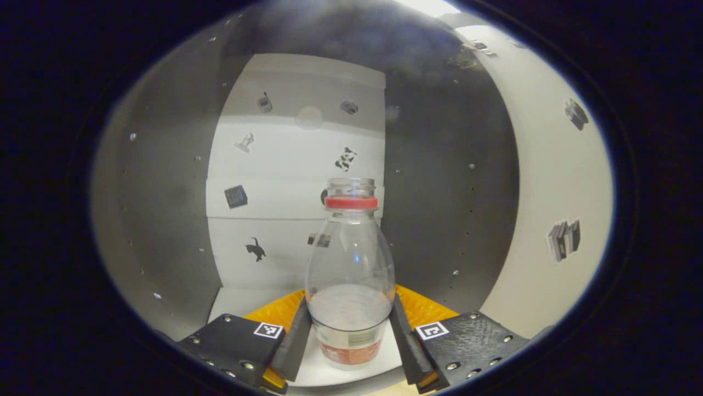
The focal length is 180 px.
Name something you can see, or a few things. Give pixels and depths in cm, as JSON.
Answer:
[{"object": "white cabinet floor", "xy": [236, 301], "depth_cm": 22.3}]

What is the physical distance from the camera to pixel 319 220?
0.33 m

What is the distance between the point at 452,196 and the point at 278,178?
0.28 metres

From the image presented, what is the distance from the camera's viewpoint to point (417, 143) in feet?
0.91

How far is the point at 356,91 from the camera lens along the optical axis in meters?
0.34

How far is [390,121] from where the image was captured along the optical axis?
350mm

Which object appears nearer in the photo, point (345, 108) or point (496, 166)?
point (496, 166)

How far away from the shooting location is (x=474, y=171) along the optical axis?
178mm

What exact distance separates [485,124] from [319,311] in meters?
0.28

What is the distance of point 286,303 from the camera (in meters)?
0.10

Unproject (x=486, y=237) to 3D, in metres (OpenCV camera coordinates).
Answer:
(0.163, 0.047, 0.157)

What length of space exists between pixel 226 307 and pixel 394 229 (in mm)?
365

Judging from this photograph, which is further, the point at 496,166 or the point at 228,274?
the point at 228,274

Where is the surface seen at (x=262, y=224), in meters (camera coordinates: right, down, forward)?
(-0.154, 0.046, 0.286)

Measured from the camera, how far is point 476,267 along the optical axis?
0.16 metres

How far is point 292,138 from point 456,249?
0.34 metres

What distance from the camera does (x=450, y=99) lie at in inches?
7.56

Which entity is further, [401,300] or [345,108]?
[345,108]
